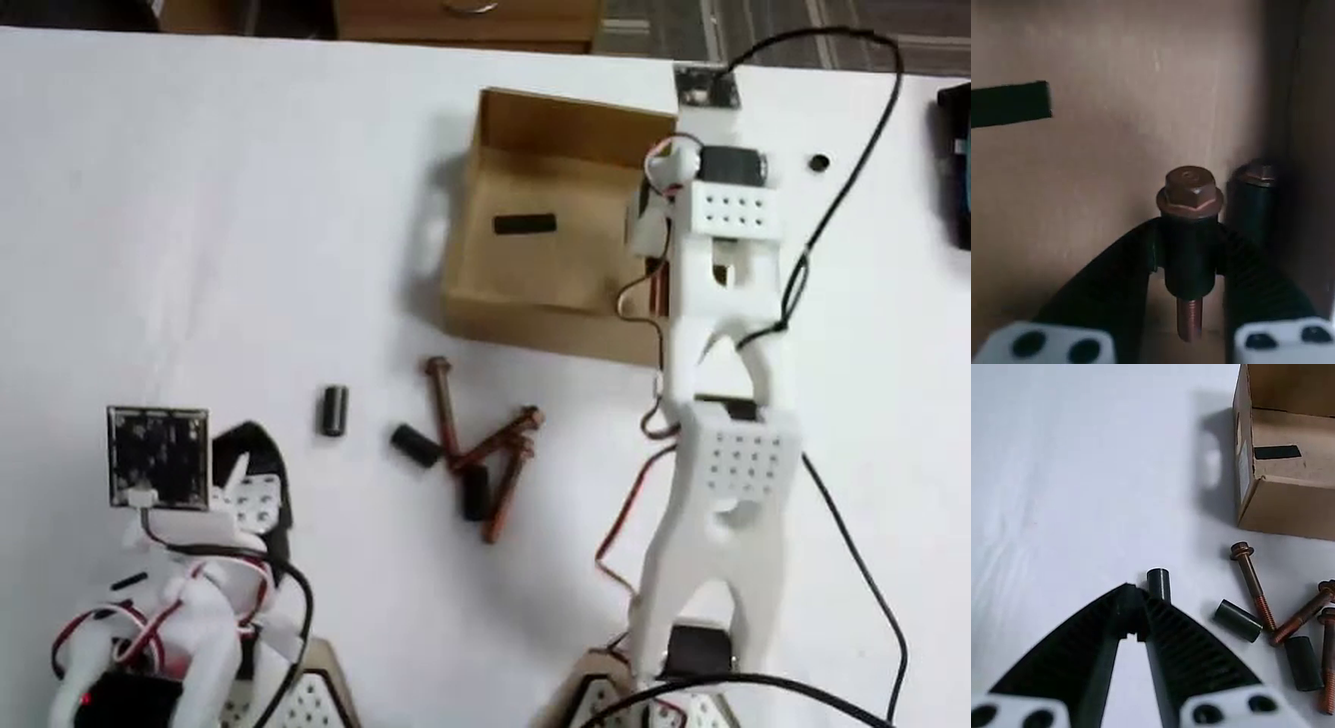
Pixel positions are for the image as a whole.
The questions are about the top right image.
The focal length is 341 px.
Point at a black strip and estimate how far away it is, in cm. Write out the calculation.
Location: (998, 105)
Edge pixels: (998, 86), (1003, 125)
Size in the image = √((1003 - 998)² + (125 - 86)²) = 39 px
Physical size ≈ 1.9 cm
Depth = focal length × physical size / size in the image = 341 × 1.9 / 39 = 16.6 cm
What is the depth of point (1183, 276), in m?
0.126
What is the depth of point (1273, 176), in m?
0.158
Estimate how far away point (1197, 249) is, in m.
0.120
